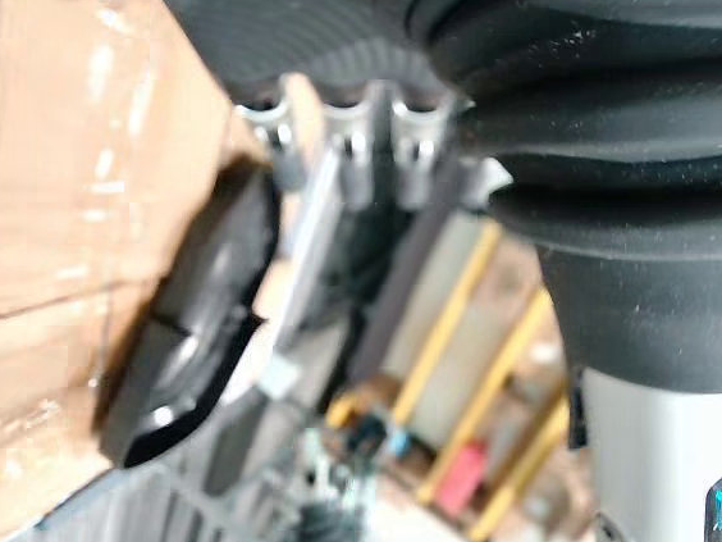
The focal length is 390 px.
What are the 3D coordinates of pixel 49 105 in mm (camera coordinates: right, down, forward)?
(-162, -86, 205)

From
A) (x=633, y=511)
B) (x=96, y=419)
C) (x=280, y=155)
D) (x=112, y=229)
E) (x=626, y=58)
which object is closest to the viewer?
(x=626, y=58)

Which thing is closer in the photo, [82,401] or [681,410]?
[681,410]

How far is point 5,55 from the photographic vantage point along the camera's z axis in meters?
0.179

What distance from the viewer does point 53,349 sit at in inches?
10.79

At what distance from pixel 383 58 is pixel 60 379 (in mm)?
333

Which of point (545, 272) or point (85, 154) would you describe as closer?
point (545, 272)

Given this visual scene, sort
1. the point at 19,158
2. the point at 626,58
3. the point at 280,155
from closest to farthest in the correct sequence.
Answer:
the point at 626,58, the point at 280,155, the point at 19,158

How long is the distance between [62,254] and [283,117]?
0.203m

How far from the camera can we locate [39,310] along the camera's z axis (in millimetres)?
251

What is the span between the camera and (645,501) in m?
0.075

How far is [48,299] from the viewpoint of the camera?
25.3 centimetres

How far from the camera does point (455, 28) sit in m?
0.060

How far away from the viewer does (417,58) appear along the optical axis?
87 millimetres

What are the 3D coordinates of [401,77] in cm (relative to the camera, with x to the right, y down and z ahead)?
(1.0, -4.7, 9.5)

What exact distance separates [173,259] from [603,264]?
0.330m

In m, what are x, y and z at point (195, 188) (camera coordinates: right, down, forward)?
(-0.133, -0.066, 0.314)

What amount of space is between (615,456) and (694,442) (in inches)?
0.58

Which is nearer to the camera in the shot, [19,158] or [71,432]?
[19,158]

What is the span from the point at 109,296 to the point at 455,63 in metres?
0.309

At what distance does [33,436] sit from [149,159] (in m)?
0.228

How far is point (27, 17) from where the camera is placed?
178 mm

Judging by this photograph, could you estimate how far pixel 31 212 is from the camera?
222 mm
